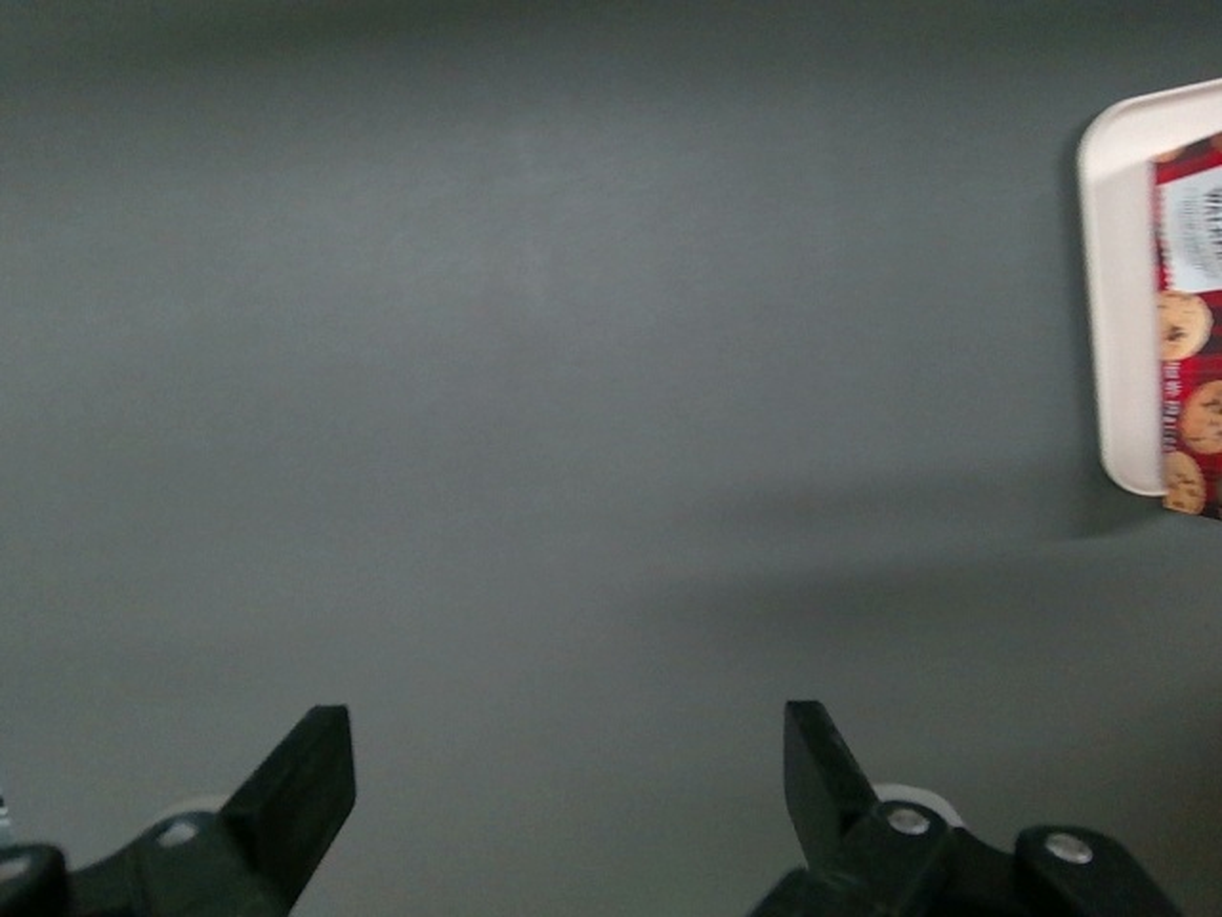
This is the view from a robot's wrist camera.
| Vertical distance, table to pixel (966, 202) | 0.0 cm |
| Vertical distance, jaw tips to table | 39.8 cm |
